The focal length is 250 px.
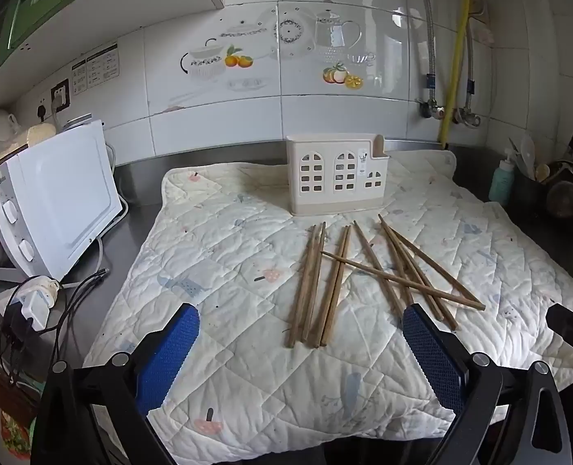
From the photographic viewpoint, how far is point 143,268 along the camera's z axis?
13.94 inches

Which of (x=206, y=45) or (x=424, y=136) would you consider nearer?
(x=206, y=45)

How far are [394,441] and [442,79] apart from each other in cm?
78.6

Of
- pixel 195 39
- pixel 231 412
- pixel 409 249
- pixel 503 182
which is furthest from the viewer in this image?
pixel 503 182

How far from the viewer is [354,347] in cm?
22.8

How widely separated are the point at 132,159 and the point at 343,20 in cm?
63.7

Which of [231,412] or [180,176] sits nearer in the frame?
[231,412]

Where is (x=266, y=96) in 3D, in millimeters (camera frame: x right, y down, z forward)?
(-51, -317, 527)

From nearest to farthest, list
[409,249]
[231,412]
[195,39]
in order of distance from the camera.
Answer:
1. [231,412]
2. [409,249]
3. [195,39]

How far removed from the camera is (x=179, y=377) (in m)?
0.204

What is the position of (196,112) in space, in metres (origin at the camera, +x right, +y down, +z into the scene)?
(-0.219, -0.287, 0.528)

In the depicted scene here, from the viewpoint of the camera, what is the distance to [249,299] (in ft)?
0.975

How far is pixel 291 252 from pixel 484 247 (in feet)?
1.124

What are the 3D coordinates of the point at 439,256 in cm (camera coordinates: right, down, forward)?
(23.8, 3.7, 34.0)

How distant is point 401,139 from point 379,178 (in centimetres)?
23.8

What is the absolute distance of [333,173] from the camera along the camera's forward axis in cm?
43.8

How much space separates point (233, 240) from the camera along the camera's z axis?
0.412m

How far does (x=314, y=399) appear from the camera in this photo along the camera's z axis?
186 millimetres

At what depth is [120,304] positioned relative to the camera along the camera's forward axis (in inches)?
11.19

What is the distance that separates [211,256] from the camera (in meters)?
0.376

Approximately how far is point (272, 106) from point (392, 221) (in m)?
0.374

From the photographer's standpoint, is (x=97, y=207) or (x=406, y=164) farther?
(x=406, y=164)

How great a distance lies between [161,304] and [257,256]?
6.17 inches
